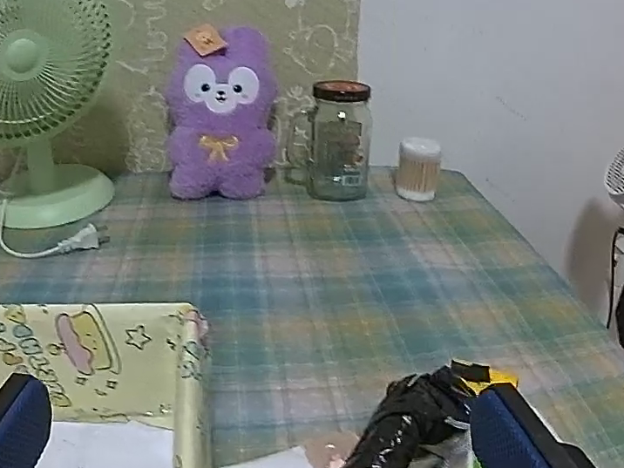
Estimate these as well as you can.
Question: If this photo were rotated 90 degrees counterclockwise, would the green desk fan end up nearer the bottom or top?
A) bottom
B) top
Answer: A)

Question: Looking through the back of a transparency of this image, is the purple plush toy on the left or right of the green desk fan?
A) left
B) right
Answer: A)

